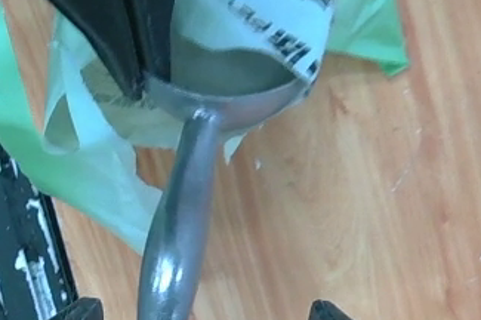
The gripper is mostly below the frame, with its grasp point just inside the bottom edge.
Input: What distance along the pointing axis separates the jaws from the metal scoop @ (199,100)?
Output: ~8.9 cm
